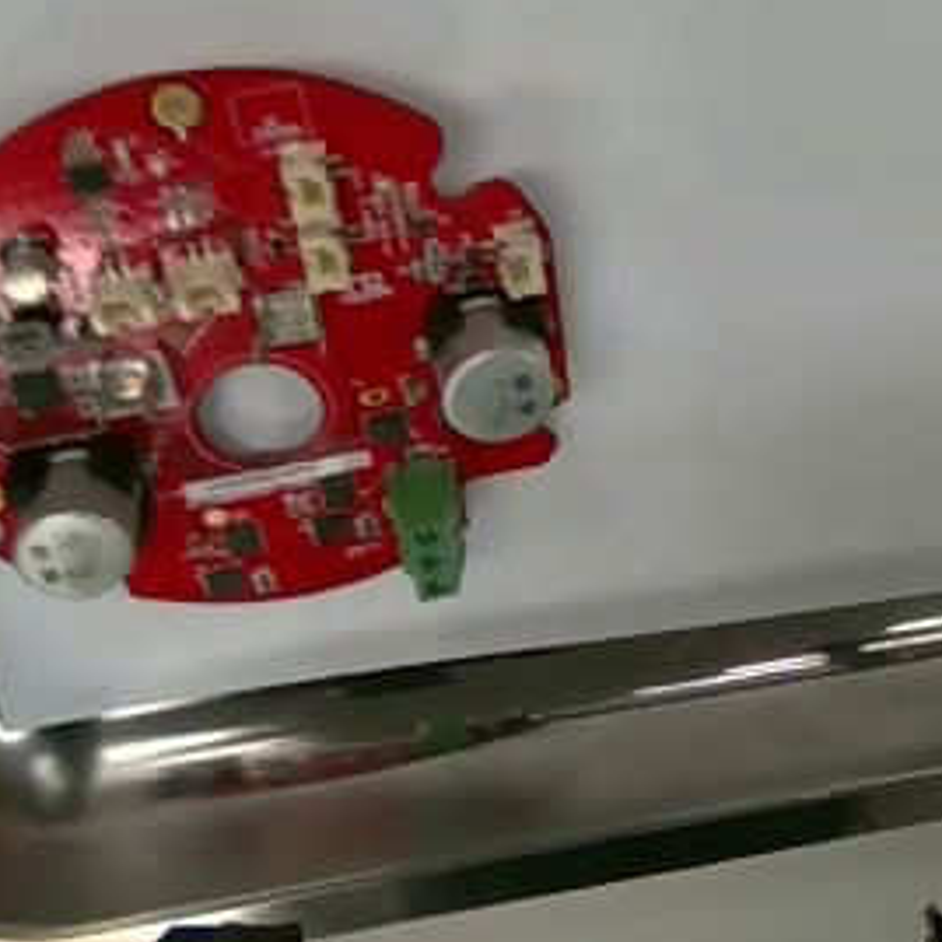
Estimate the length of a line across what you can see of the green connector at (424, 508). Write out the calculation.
Actual size ≈ 2.2 cm
Opposite edges: (420, 456), (431, 596)
Size in the image = sqrt((431 - 420)^2 + (596 - 456)^2) = 140 px
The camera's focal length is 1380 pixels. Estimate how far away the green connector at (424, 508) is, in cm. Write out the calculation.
Distance from the camera = focal length * actual size / size in the image = 1380 * 2.2 / 140 = 21.7 cm
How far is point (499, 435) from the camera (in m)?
0.193
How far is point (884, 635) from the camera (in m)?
0.250
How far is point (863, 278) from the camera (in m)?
0.224
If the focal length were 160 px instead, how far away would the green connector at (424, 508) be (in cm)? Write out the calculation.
Distance from the camera = focal length * actual size / size in the image = 160 * 2.2 / 140 = 2.5 cm
